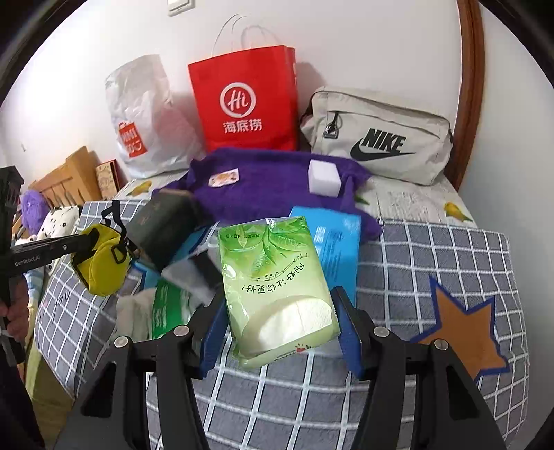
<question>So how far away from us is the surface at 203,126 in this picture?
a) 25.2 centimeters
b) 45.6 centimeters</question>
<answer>b</answer>
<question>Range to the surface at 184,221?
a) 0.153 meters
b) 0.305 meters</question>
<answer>b</answer>
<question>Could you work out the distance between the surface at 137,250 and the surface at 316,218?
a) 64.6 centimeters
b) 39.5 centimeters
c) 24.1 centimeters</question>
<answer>c</answer>
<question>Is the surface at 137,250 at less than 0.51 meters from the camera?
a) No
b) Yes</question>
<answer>b</answer>
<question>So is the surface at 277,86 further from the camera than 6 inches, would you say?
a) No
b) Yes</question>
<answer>b</answer>
